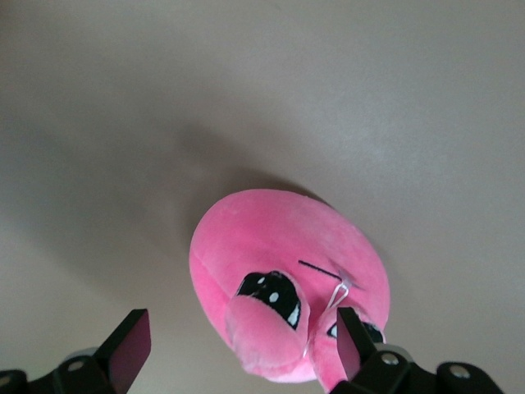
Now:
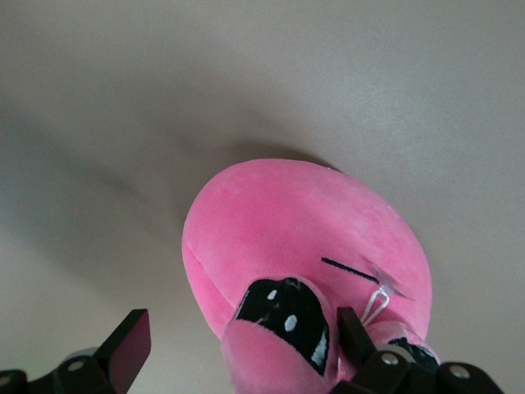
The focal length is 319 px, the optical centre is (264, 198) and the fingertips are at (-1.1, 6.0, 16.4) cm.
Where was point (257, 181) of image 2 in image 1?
[251, 205]
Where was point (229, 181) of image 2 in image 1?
[229, 205]
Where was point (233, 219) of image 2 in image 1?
[232, 233]
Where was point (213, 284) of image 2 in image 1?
[216, 282]
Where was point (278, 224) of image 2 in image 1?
[266, 236]
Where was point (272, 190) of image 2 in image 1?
[262, 211]
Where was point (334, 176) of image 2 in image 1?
[310, 202]
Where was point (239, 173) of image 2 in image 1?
[236, 199]
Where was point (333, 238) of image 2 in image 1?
[307, 246]
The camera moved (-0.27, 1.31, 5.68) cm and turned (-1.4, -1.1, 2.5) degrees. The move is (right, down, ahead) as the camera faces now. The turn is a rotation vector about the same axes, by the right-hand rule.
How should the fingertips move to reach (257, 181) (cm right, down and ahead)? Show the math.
Same point in image 1: (251, 205)
Lens distortion: small
With the camera's turn undone = (251, 205) rotated by (1.4, 1.1, -2.5) degrees = (257, 198)
Shift in y = 198 - 181 = 17 px
Pixels from centre = 198 - 198 = 0 px
Depth = (focal length · move down - pixels from centre · move ahead) / shift = (319 · 1.31 - 0 · 5.68) / 17 = (417.89 - 0) / 17 = 417.89 / 17 = 24.6 cm
Right of the camera = (x - centre x) · depth / focal length = (257 - 264) · 24.6 / 319 = -0.5 cm
Down from the camera = (y - centre y) · depth / focal length = (181 - 198) · 24.6 / 319 = -1.3 cm
From the fingertips = (right, down, depth) - fingertips = (-0.5, -1.3, 24.6) - (-1.1, 6.0, 16.4) = (0.6, -7.3, 8.2) cm
Would the fingertips close on that exact spot? no
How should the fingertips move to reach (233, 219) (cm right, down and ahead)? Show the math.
Same point in image 1: (232, 233)
Lens distortion: small
With the camera's turn undone = (232, 233) rotated by (1.4, 1.1, -2.5) degrees = (240, 226)
Shift in x = 240 - 233 = 7 px, too small to triangulate
Depth ≈ 23.5 cm
Right of the camera = (x - centre x) · depth / focal length = (233 - 264) · 23.5 / 319 = -2.3 cm
Down from the camera = (y - centre y) · depth / focal length = (219 - 198) · 23.5 / 319 = 1.5 cm
From the fingertips = (right, down, depth) - fingertips = (-2.3, 1.5, 23.5) - (-1.1, 6.0, 16.4) = (-1.2, -4.5, 7.1) cm
Would the fingertips close on that exact spot? no
